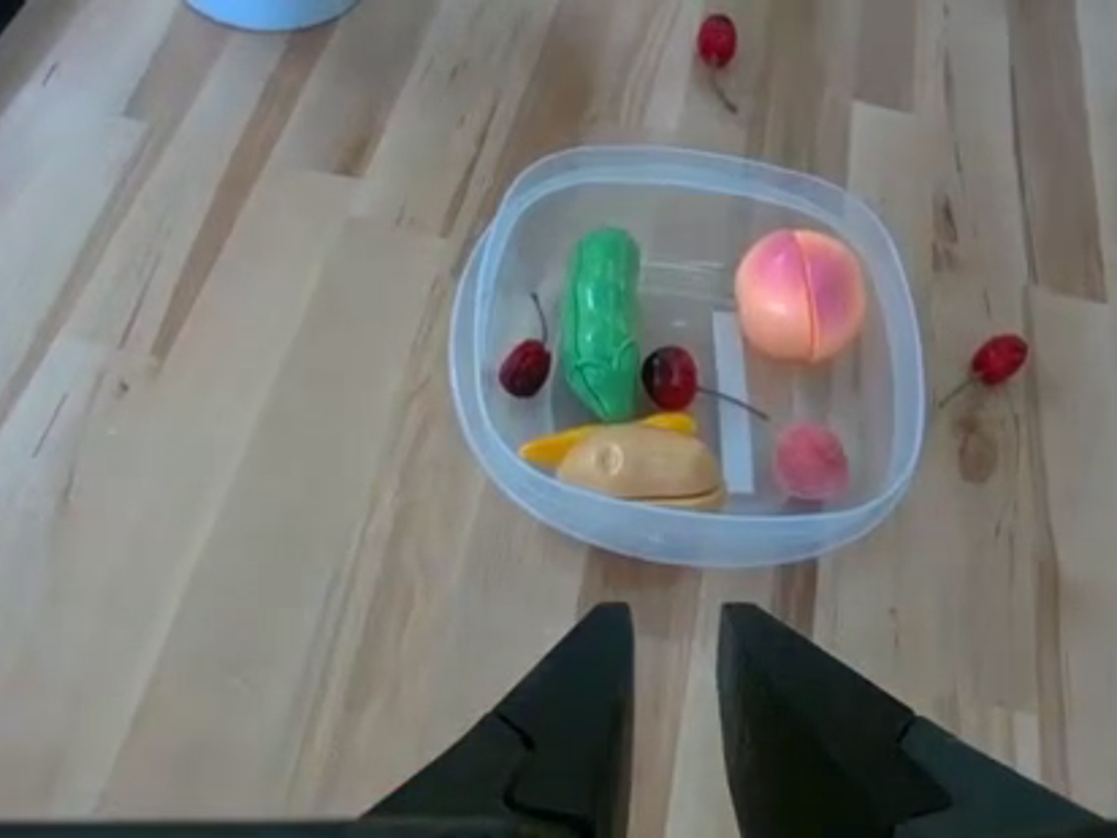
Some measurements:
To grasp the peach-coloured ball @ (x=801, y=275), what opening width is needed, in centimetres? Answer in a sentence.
For the peach-coloured ball @ (x=801, y=275), the width is 5.0 cm.
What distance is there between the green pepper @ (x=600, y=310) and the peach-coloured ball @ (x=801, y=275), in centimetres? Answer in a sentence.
A string stretched from the green pepper @ (x=600, y=310) to the peach-coloured ball @ (x=801, y=275) would measure 7.9 cm.
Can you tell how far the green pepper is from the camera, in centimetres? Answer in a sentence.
In this image, the depth of the green pepper is roughly 33.2 cm.
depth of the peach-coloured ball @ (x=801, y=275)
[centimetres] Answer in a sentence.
The depth of the peach-coloured ball @ (x=801, y=275) is 33.8 cm.
